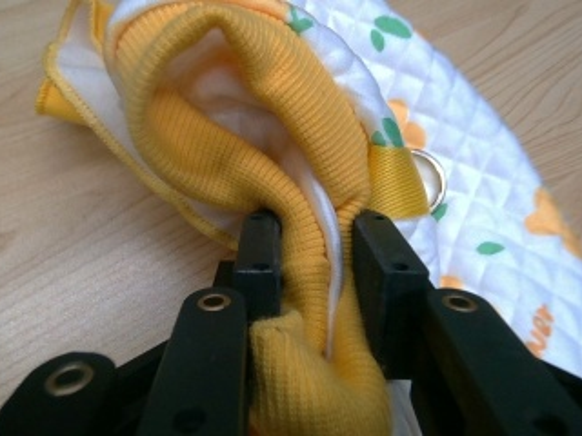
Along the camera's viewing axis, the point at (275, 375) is 66 mm out.
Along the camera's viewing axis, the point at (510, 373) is 55 mm out.
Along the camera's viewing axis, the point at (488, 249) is 114 mm out.
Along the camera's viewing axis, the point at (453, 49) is 214 mm out.
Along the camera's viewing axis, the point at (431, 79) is 132 mm out.
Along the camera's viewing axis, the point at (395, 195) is 106 mm out.
